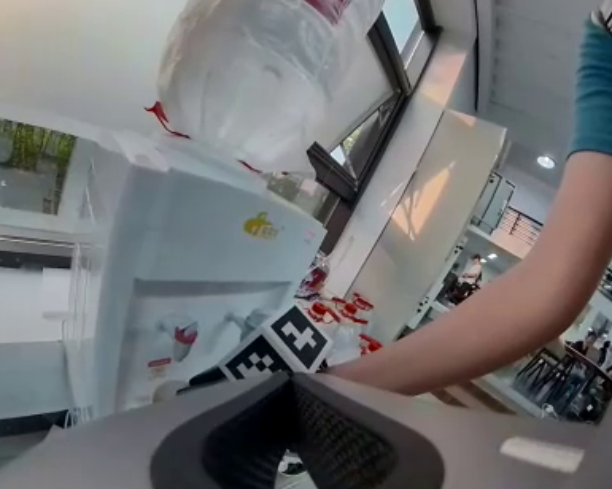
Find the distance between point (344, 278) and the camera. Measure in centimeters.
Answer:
159.3 centimetres
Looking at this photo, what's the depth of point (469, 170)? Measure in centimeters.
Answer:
126.8 centimetres
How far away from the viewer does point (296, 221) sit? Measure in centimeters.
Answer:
29.9 centimetres
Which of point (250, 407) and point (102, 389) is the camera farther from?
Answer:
point (102, 389)
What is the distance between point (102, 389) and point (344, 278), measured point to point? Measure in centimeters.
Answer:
149.1 centimetres
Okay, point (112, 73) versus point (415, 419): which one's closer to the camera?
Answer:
point (415, 419)
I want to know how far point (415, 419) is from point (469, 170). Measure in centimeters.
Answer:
160.7 centimetres
